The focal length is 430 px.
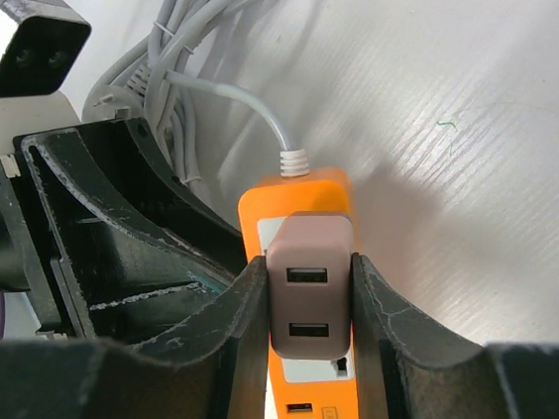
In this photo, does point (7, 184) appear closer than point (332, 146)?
Yes

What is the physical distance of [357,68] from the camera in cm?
23.8

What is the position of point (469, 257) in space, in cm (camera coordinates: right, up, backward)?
(9.3, -2.3, -20.2)

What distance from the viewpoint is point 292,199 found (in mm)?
178

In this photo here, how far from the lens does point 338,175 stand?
19.0cm

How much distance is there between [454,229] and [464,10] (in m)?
0.11

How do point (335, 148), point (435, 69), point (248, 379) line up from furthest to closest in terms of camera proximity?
point (335, 148) → point (435, 69) → point (248, 379)

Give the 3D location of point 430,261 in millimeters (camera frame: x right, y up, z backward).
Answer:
(78, -27, -214)

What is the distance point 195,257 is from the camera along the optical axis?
0.19 m

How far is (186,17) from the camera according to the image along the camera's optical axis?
0.29 meters

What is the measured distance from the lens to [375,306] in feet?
0.31

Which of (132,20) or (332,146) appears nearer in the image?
(332,146)

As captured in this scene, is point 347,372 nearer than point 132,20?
Yes

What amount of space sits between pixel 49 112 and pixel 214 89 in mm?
94

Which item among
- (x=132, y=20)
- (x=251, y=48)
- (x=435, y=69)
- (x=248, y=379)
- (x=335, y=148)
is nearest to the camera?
(x=248, y=379)

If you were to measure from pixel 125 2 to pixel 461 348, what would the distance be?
0.40 meters

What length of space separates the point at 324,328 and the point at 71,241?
0.12 m

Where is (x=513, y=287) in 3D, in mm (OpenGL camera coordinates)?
(109, -36, -189)

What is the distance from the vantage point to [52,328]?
198 mm

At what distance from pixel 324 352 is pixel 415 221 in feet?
0.36

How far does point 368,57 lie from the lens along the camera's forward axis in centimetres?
23.3

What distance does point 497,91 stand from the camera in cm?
19.2

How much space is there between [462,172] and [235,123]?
159 millimetres
